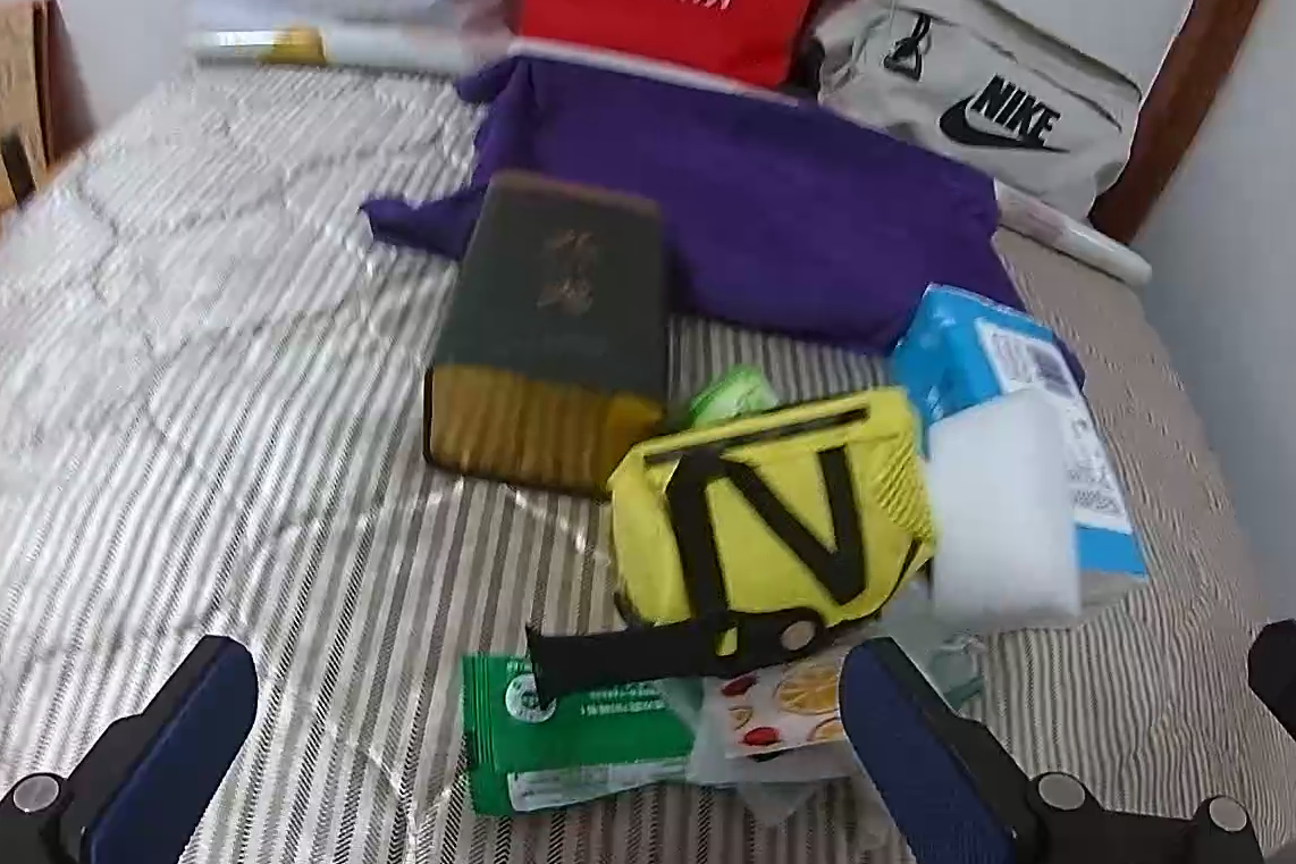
- With the gripper camera view in mind, would the dark green tin at 557,320 be wider than 16 cm?
A: Yes
B: No
- B
- Pretend the robot grabs the green wipes pack and brings it to the white foam block at 1006,508. Does the gripper carry it left or right in the frame?
A: right
B: left
- A
- Toward which side of the frame must the dark green tin at 557,320 be moved to get to the yellow pouch? Pick left or right.
A: right
B: left
- A
- If you start at the white foam block at 1006,508 and move toward the dark green tin at 557,320 in the picture, do you go down or up?
A: down
B: up
- B
- If the dark green tin at 557,320 were slid to the green wipes pack, which way would it move in the image, down or up?
A: up
B: down
- B
- To drag the dark green tin at 557,320 across to the yellow pouch, does it go up or down in the image?
A: up
B: down
- B
